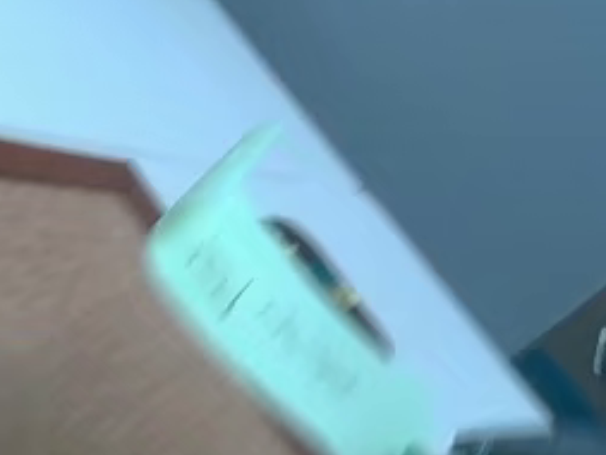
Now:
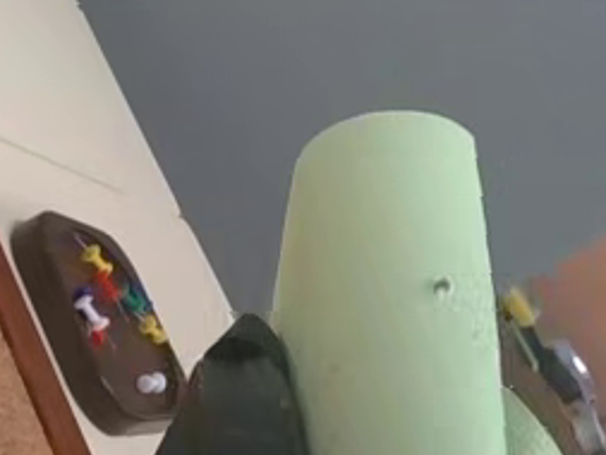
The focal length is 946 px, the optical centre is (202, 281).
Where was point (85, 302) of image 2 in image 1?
hidden
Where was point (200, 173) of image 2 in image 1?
[373, 145]
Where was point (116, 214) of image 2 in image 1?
[295, 200]
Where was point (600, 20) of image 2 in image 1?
out of view
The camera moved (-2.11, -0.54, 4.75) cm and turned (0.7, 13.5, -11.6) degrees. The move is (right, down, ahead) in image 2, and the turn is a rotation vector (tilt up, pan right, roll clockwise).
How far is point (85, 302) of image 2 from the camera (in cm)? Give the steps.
Same point in image 1: hidden, so can't triangulate
Depth by eye ≈ 34.2 cm
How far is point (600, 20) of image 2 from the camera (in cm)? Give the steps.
Same point in image 1: out of view, so can't triangulate
Depth by eye ≈ 64.0 cm
